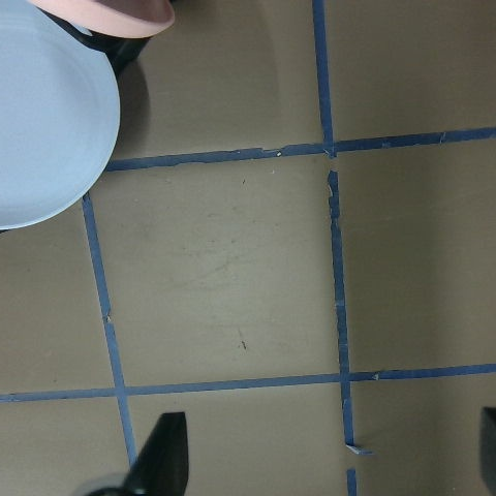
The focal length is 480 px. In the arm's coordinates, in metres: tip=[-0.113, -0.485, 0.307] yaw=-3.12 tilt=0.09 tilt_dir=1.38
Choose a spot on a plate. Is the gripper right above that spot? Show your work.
Plate: pixel (39, 95)
Spot straight below the gripper: (312, 243)
Error right in the picture ≈ -0.243 m
Error up in the picture ≈ 0.143 m
Picture right, in the arm's axes = (cos(yaw), sin(yaw)) = (cos(-3.12), sin(-3.12)) = (-1.000, -0.022)
Picture up, in the arm's axes = (-sin(yaw), cos(yaw)) = (0.022, -1.000)
Move = error right × picture right + error up × picture up = -0.243 × (-1.000, -0.022) + 0.143 × (0.022, -1.000) = (0.246, -0.138) m
Target = tip + move = (-0.113, -0.485) + (0.246, -0.138) = (0.133, -0.623) m
Length of the move = √(0.246² + (-0.138)²) = 0.282 m
Lined up (within 0.02 m)? 0.282 ≥ 0.02, so no
